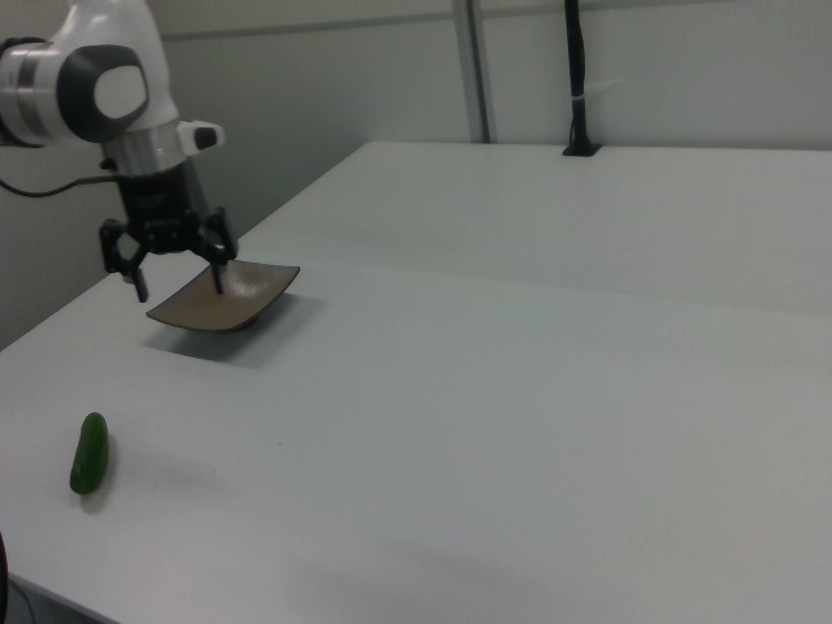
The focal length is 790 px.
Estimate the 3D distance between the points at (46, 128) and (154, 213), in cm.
16.5
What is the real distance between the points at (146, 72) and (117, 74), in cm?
6.4
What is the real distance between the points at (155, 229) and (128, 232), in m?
0.032
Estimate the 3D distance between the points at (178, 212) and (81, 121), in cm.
17.9
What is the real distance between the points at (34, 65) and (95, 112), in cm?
6.7
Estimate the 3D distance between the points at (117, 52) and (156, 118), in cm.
8.5
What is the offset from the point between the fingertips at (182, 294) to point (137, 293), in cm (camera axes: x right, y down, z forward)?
-5.0, -0.1, -1.9
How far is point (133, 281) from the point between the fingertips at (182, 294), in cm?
5.9
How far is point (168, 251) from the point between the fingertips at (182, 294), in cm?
6.5
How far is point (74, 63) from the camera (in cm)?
72.1
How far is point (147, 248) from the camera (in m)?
0.921
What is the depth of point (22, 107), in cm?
72.9
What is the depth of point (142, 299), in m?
0.960
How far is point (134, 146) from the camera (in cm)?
83.3
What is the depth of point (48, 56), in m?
0.726
